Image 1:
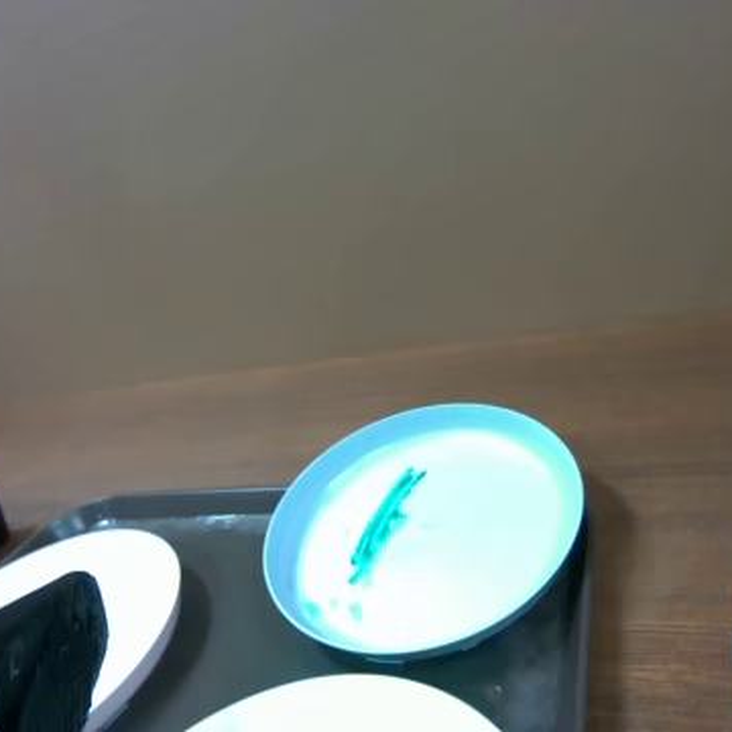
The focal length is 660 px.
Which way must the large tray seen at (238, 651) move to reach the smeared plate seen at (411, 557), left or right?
right
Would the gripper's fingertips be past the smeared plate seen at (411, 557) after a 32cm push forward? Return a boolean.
true
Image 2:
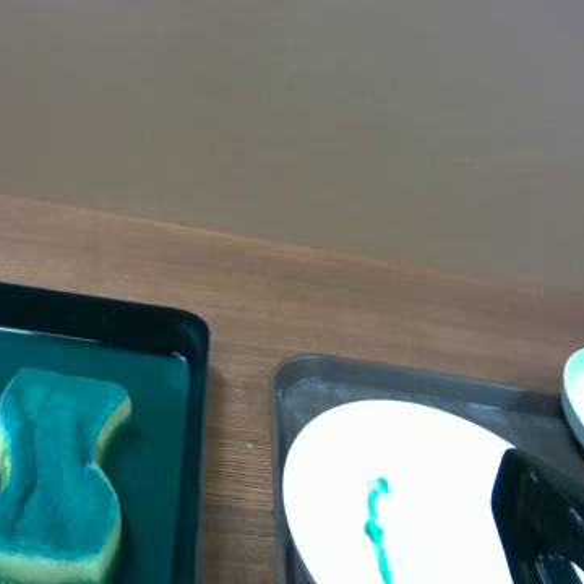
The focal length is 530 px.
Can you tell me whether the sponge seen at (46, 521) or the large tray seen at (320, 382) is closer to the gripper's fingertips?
the sponge
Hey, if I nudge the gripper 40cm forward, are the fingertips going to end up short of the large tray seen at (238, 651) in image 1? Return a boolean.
false
